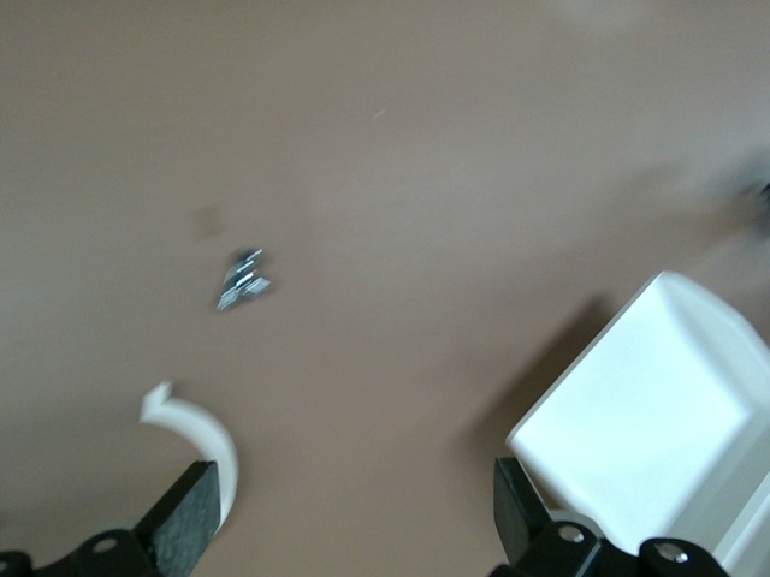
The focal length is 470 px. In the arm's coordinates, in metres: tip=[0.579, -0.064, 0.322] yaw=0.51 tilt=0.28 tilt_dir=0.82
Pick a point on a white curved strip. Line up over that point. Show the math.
White curved strip: at (177, 415)
Spot straight below the gripper: (296, 353)
Error right in the image ≈ -0.114 m
Error up in the image ≈ -0.053 m
Image right, in the arm's axes = (cos(yaw), sin(yaw)) = (cos(0.51), sin(0.51)) = (0.873, 0.488)
Image up, in the arm's axes = (-sin(yaw), cos(yaw)) = (-0.488, 0.873)
Move = error right × image right + error up × image up = -0.114 × (0.873, 0.488) + (-0.053) × (-0.488, 0.873) = (-0.074, -0.102) m
New position = tip + move = (0.579, -0.064) + (-0.074, -0.102) = (0.505, -0.166) m
Distance to move = √((-0.074)² + (-0.102)²) = 0.126 m
Already lined up (within 0.02 m)? 0.126 ≥ 0.02, so no
